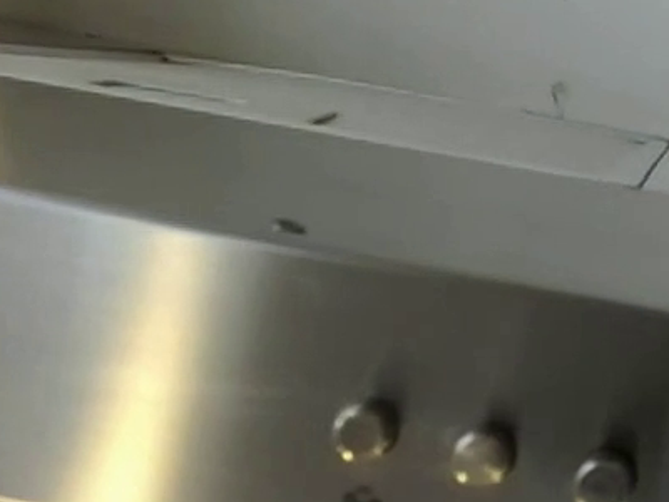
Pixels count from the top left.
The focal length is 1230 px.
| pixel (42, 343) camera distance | 19.0 cm |
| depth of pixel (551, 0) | 62.8 cm |
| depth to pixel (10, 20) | 70.5 cm |
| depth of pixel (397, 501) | 17.7 cm |
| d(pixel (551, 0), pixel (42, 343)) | 48.5 cm |
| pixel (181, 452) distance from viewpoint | 18.6 cm |
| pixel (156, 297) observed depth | 18.4 cm |
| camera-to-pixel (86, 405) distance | 18.9 cm |
